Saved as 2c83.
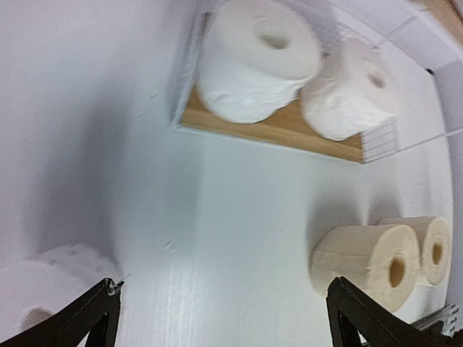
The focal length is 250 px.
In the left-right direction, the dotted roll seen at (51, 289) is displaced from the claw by 4.4 in left.
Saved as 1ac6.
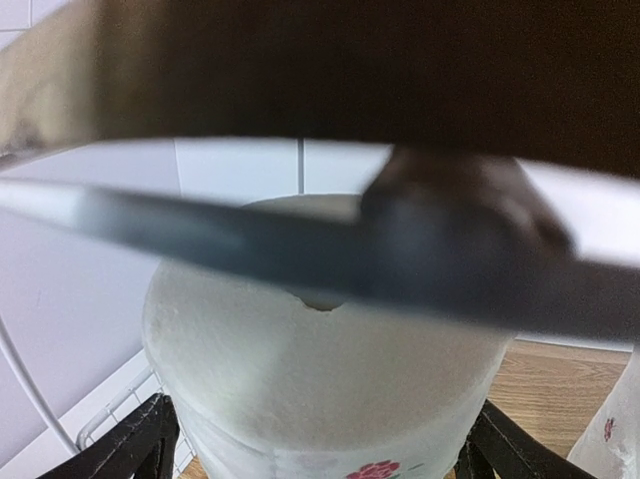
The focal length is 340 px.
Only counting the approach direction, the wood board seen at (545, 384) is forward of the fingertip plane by 1.9 in.
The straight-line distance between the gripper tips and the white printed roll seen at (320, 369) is 1.9 in.
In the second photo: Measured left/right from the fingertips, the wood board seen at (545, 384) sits 5.8 in right.
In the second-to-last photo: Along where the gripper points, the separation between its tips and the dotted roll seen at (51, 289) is 0.5 in.
